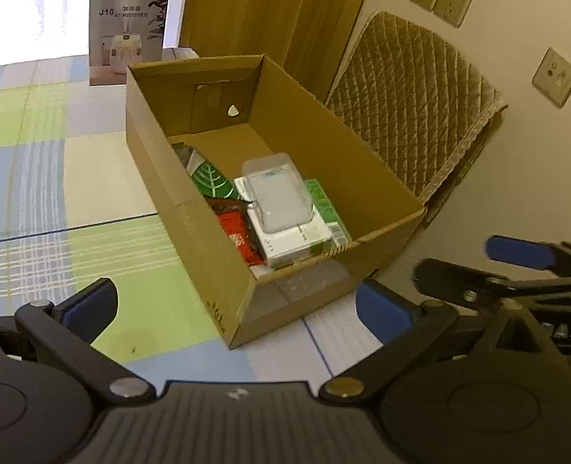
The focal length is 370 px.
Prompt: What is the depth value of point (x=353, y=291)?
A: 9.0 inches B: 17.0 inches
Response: B

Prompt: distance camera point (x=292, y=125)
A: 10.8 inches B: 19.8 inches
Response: B

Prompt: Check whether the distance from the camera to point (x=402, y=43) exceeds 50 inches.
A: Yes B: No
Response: B

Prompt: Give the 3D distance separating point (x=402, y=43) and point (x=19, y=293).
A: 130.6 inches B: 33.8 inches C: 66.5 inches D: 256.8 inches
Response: B

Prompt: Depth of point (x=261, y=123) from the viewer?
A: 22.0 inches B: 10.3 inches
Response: A

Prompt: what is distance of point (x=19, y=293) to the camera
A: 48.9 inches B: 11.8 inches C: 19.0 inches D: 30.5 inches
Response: B

